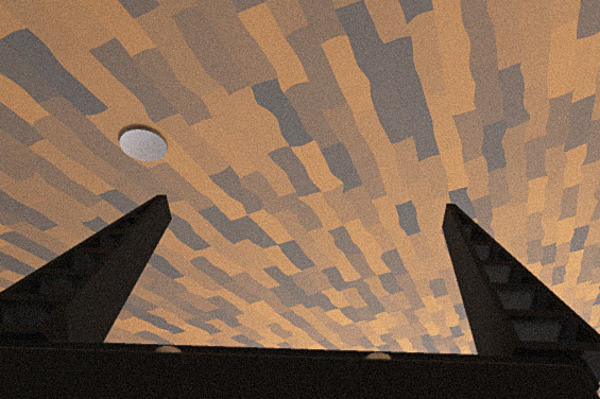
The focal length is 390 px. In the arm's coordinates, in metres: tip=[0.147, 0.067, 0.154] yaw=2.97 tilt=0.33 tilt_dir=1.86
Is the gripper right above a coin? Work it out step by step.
Coin: at (143, 143)
Spot straight below the gripper: (293, 60)
Gap right in the image ≈ -0.078 m
Gap up in the image ≈ -0.041 m
Image right, in the arm's axes = (cos(yaw), sin(yaw)) = (cos(2.97), sin(2.97)) = (-0.985, 0.171)
Image up, in the arm's axes = (-sin(yaw), cos(yaw)) = (-0.171, -0.985)
Move = gap right × image right + gap up × image up = -0.078 × (-0.985, 0.171) + (-0.041) × (-0.171, -0.985) = (0.084, 0.027) m
Goal = tip + move = (0.147, 0.067) + (0.084, 0.027) = (0.231, 0.094) m
Distance to move = √(0.084² + 0.027²) = 0.088 m
Lined up (within 0.02 m)? 0.088 ≥ 0.02, so no
